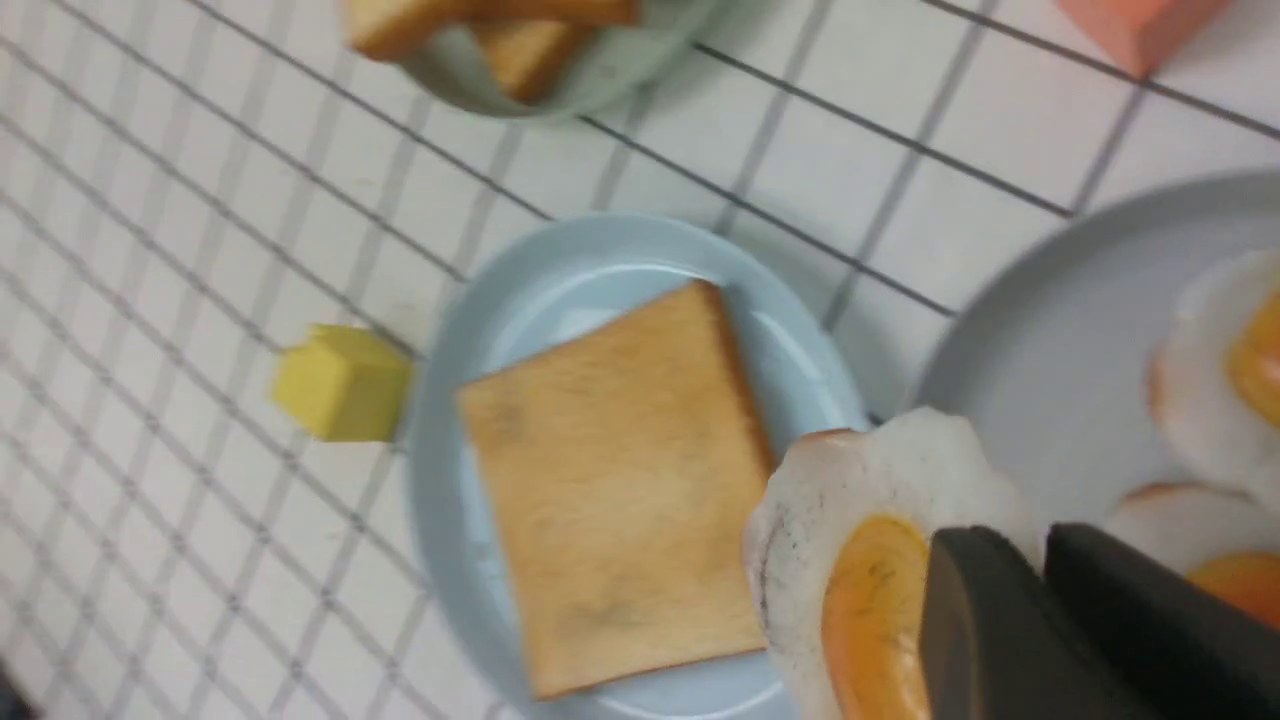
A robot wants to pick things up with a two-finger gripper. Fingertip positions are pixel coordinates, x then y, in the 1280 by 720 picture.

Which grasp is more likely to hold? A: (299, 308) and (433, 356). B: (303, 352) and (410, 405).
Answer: B

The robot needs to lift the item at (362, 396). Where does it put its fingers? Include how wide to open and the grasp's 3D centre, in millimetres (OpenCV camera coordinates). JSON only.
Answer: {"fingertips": [[315, 460], [380, 289]], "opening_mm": 79, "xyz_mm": [-126, 0, 368]}

